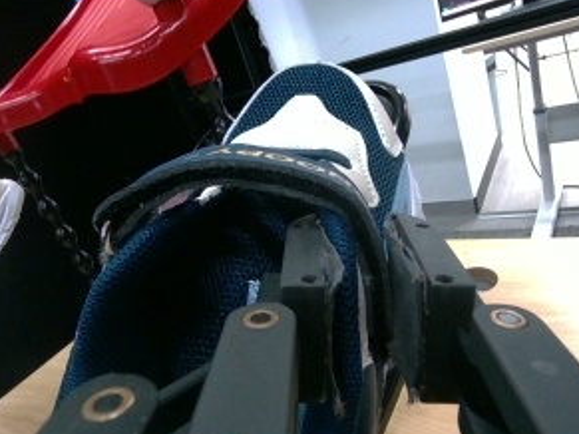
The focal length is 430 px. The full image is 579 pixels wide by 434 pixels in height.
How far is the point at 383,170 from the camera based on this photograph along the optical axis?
0.14 m

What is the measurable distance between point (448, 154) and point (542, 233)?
18.52 inches

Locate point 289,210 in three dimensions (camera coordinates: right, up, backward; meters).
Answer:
(0.000, 0.002, -0.117)

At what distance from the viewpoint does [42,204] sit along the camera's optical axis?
391mm

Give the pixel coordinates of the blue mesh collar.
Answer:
[299, 176]

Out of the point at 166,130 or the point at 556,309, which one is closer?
the point at 556,309

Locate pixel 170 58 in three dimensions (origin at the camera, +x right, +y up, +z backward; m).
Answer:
(-0.057, 0.076, -0.212)

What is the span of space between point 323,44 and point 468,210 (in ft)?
3.00

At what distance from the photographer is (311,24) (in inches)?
68.32

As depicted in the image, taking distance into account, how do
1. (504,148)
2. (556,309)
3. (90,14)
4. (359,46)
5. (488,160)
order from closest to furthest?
(556,309) → (90,14) → (359,46) → (488,160) → (504,148)

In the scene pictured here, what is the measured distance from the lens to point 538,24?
878mm

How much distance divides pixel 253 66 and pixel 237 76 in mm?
72

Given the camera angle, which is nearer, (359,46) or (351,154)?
(351,154)

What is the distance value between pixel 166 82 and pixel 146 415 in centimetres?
163.7

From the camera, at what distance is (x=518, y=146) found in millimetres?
2184

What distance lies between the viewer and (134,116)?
4.784ft

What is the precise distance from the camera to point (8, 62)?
120.8 cm

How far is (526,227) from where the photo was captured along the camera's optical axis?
1566 mm
